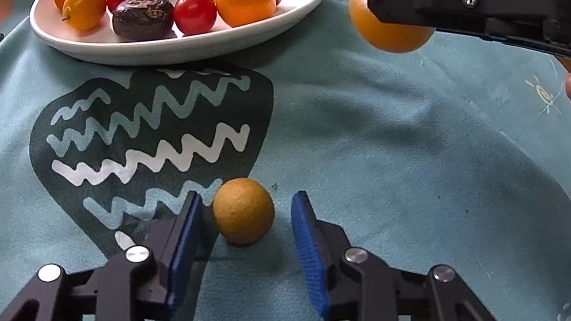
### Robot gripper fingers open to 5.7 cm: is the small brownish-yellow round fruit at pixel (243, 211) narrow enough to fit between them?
Yep.

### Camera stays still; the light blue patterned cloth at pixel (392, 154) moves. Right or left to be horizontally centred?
Left.

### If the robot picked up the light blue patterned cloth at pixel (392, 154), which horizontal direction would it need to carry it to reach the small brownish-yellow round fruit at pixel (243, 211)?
Left.

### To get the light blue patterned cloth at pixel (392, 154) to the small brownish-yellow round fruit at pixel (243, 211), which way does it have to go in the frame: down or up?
Down.

